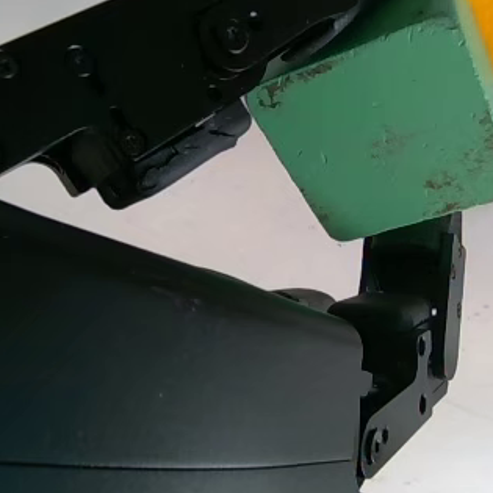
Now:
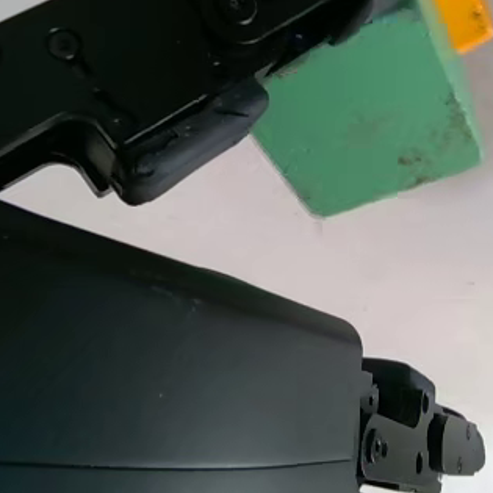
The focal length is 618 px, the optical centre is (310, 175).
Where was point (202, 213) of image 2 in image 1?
[220, 221]
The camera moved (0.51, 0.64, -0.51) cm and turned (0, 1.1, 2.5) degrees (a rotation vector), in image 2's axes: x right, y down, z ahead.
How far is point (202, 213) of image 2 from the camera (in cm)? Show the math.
Same point in image 1: (220, 221)
Lens distortion: small
Without the rotation = (220, 221) rotated by (0, -1.1, -2.5) degrees = (210, 225)
Parallax in y = 225 - 213 = 12 px
Pixels from centre = 225 - 175 = 50 px
Depth = (focal length * move down - pixels from centre * move ahead) / parallax = (618 * 0.64 - 50 * (-0.51)) / 12 = (395.52 - (-25.5)) / 12 = 421.02 / 12 = 35.1 cm
